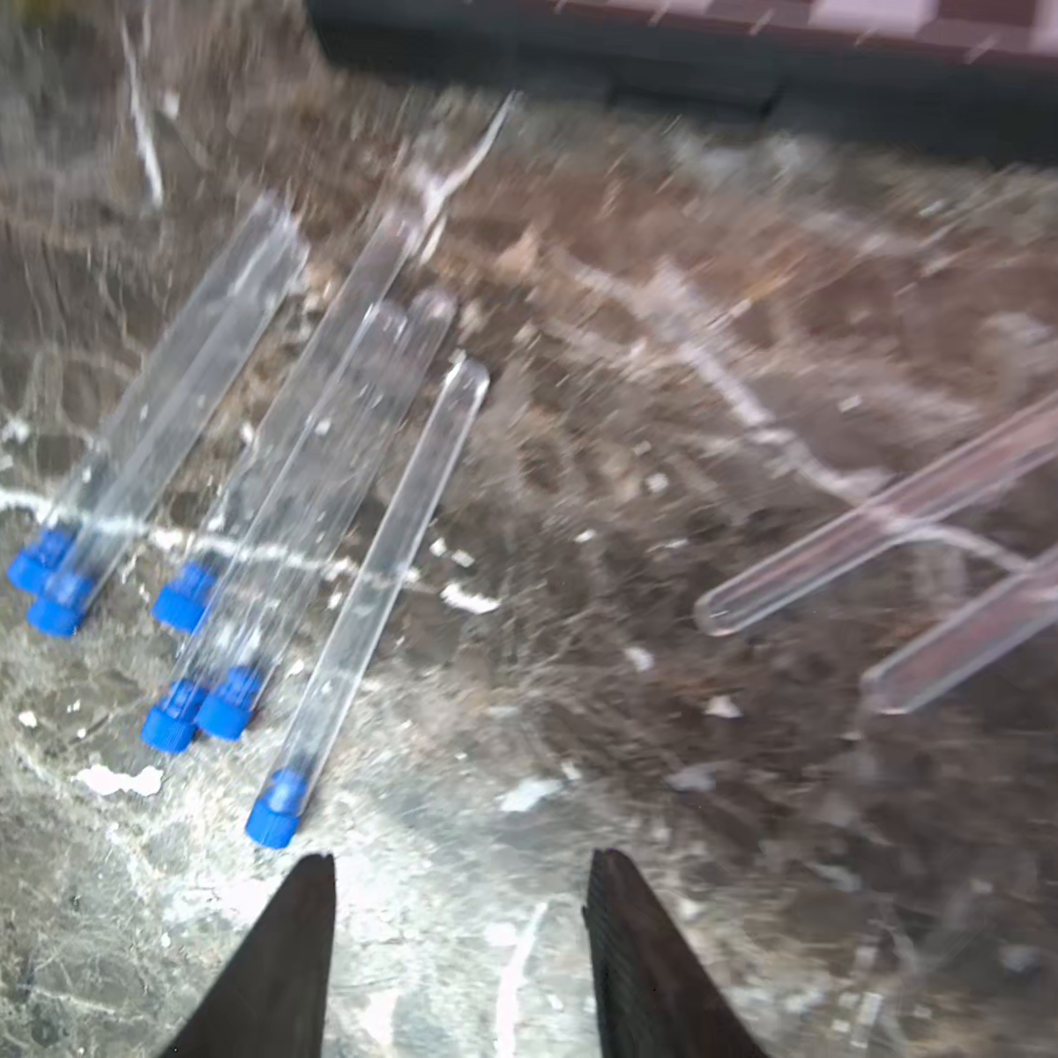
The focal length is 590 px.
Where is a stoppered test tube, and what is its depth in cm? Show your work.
Pixel: (159, 420)
Endpoints: (29, 621), (291, 218)
Size in pixels = √((291 - 29)² + (621 - 218)²) = 481 px
Real size ≈ 16.8 cm
Depth = focal length · real size / size in pixels = 590 · 16.8 / 481 = 20.6 cm
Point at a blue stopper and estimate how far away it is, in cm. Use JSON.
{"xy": [224, 718], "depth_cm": 19.3}
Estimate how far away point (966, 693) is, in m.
0.179
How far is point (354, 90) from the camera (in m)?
0.236
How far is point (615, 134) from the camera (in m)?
0.220
